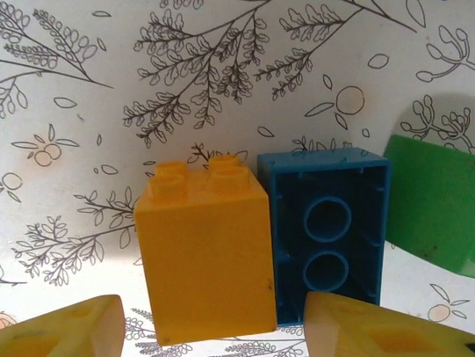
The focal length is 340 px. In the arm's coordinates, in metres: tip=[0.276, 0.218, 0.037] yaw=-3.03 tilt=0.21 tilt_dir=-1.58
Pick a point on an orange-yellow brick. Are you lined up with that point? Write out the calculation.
Orange-yellow brick: pixel (204, 251)
Going straight down, the gripper lands at: (215, 310)
Error right in the image ≈ -0.003 m
Error up in the image ≈ 0.020 m
Image right, in the arm's axes = (cos(yaw), sin(yaw)) = (cos(-3.03), sin(-3.03)) = (-0.994, -0.111)
Image up, in the arm's axes = (-sin(yaw), cos(yaw)) = (0.111, -0.994)
Move = error right · image right + error up · image up = -0.003 · (-0.994, -0.111) + 0.020 · (0.111, -0.994) = (0.005, -0.020) m
New position = tip + move = (0.276, 0.218) + (0.005, -0.020) = (0.281, 0.198) m
Distance to move = √(0.005² + (-0.020)²) = 0.021 m
Lined up (within 0.02 m)? 0.021 ≥ 0.02, so no
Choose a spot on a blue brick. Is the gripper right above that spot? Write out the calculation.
Blue brick: pixel (331, 237)
Going straight down, the gripper lands at: (215, 310)
Error right in the image ≈ 0.032 m
Error up in the image ≈ 0.019 m
Image right, in the arm's axes = (cos(yaw), sin(yaw)) = (cos(-3.03), sin(-3.03)) = (-0.994, -0.111)
Image up, in the arm's axes = (-sin(yaw), cos(yaw)) = (0.111, -0.994)
Move = error right · image right + error up · image up = 0.032 · (-0.994, -0.111) + 0.019 · (0.111, -0.994) = (-0.030, -0.022) m
New position = tip + move = (0.276, 0.218) + (-0.030, -0.022) = (0.246, 0.196) m
Distance to move = √((-0.030)² + (-0.022)²) = 0.037 m
Lined up (within 0.02 m)? 0.037 ≥ 0.02, so no
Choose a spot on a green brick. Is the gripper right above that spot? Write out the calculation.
Green brick: pixel (441, 215)
Going straight down, the gripper lands at: (215, 310)
Error right in the image ≈ 0.063 m
Error up in the image ≈ 0.024 m
Image right, in the arm's axes = (cos(yaw), sin(yaw)) = (cos(-3.03), sin(-3.03)) = (-0.994, -0.111)
Image up, in the arm's axes = (-sin(yaw), cos(yaw)) = (0.111, -0.994)
Move = error right · image right + error up · image up = 0.063 · (-0.994, -0.111) + 0.024 · (0.111, -0.994) = (-0.060, -0.031) m
New position = tip + move = (0.276, 0.218) + (-0.060, -0.031) = (0.216, 0.187) m
Distance to move = √((-0.060)² + (-0.031)²) = 0.068 m
Lined up (within 0.02 m)? 0.068 ≥ 0.02, so no
